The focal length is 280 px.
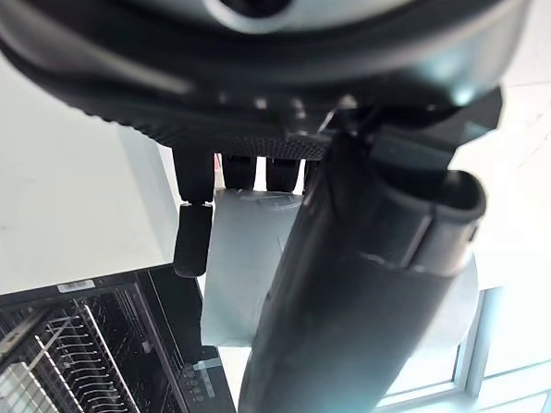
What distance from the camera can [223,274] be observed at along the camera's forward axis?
108 millimetres

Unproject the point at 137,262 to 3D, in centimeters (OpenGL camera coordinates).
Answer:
(-23.9, -9.8, -48.9)

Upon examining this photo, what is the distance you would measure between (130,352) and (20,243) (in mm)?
291

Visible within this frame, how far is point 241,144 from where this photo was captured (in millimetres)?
82

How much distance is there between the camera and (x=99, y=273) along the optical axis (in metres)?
0.49

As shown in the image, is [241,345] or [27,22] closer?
[27,22]

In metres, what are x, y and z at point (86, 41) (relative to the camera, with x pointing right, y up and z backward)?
(-0.029, 0.026, -0.045)

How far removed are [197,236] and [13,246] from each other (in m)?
0.51

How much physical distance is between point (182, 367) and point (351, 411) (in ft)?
2.06

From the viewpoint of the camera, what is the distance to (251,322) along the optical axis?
0.345 feet

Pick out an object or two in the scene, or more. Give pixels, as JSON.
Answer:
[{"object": "cup", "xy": [243, 271]}]

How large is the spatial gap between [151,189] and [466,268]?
1.429 feet

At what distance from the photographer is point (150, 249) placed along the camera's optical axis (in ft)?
1.57

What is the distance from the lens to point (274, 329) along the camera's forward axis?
0.07 m

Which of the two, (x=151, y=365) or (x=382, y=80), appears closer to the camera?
(x=382, y=80)

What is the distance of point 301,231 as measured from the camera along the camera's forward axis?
0.212 feet

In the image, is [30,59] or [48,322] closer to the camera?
[30,59]

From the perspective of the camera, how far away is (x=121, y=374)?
59.6 cm
